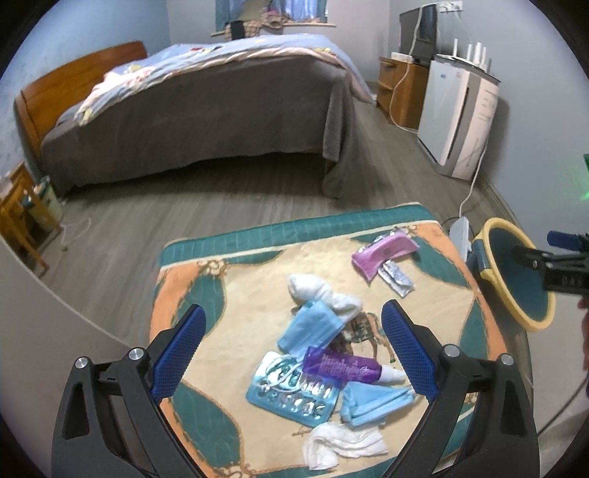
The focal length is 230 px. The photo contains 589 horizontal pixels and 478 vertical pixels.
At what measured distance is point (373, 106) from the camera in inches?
65.45

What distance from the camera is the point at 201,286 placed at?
30.8 centimetres

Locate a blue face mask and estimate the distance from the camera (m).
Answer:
(313, 327), 0.242 m

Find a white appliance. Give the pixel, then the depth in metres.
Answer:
[460, 114], 0.676 metres

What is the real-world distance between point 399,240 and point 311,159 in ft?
2.48

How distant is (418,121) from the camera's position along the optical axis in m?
1.29

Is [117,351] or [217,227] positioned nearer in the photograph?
[117,351]

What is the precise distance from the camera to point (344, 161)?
2.350ft

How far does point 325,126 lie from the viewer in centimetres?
61.5

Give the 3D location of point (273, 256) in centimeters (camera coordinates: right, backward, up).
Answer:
(-3.1, -33.8, -2.1)

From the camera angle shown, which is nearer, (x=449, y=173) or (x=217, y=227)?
(x=217, y=227)

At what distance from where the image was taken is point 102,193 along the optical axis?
90.2cm

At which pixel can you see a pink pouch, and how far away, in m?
(383, 254), 0.322 m

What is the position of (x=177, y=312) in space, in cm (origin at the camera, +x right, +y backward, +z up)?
(-16.6, -28.0, -9.9)

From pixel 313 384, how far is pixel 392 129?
155.4cm

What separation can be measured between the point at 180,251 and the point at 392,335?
343 millimetres

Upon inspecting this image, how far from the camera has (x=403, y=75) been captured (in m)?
1.06

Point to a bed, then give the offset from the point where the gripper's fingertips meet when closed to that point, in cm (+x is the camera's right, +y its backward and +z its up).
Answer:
(206,121), offset (-30.8, -53.9, 45.8)

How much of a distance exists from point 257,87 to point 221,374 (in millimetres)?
739

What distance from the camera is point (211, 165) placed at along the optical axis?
0.97 meters

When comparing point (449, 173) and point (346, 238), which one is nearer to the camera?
point (346, 238)

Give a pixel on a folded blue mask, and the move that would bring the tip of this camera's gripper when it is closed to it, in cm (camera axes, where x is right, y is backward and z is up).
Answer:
(372, 403), offset (8.0, -4.9, -13.0)

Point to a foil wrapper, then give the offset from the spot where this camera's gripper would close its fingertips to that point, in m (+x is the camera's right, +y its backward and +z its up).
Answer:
(398, 279), offset (0.149, -0.169, -0.019)
